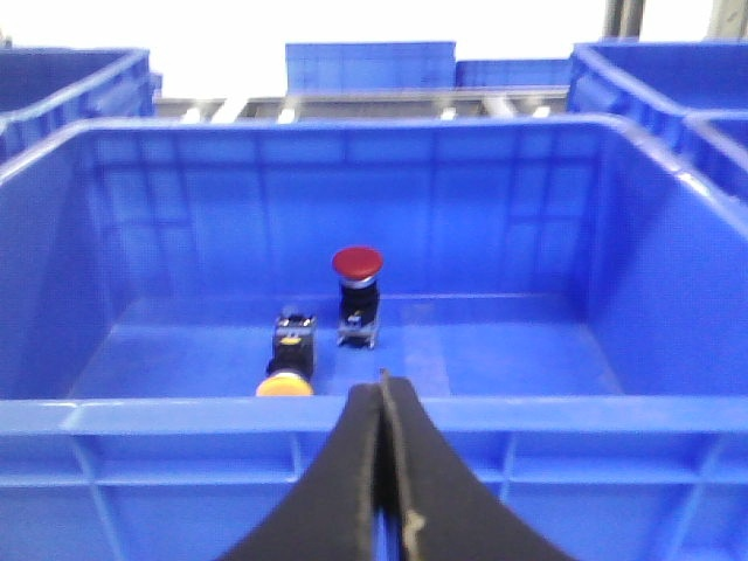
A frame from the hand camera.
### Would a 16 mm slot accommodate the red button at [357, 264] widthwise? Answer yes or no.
no

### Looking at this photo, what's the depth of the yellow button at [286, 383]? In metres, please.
0.385 m

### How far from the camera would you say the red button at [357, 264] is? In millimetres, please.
428 mm

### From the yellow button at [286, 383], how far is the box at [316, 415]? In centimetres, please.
21.3 cm

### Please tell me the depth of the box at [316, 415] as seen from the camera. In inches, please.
7.0 in

